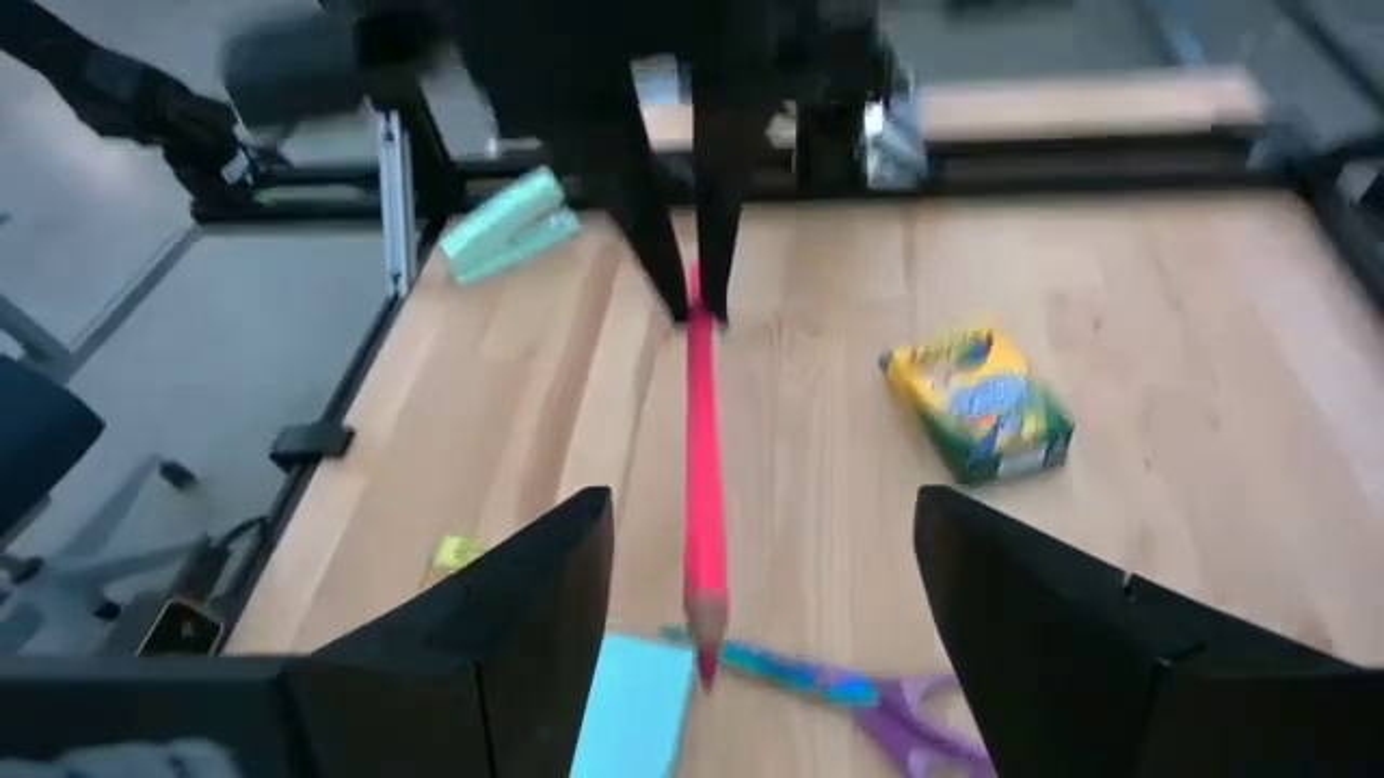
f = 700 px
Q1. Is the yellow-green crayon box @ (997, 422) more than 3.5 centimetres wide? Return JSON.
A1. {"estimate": true}

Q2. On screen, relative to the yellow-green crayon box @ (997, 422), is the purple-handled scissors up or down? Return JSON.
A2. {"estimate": "down"}

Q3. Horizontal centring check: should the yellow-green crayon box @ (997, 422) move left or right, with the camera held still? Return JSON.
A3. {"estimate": "left"}

